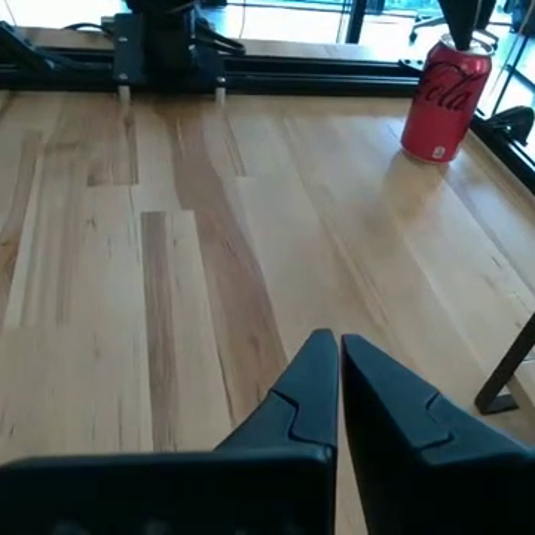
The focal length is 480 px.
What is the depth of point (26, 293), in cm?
33.1
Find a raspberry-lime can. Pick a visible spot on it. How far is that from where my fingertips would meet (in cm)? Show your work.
Where the fingertips would meet: at (350, 351), depth: about 10.9 cm
Raspberry-lime can: at (458, 69), depth: about 46.1 cm
Ahead = object depth - fingertip depth = 46.1 - 10.9 = 35.2 cm
Right of the fingertips: about 13.8 cm
Down from the fingertips: about -21.0 cm
Distance = sqrt(ahead^2 + right^2 + down^2) = sqrt(35.2^2 + 13.8^2 + (-21.0)^2) = 43.2 cm
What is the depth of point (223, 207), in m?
0.431
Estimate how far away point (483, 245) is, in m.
0.449
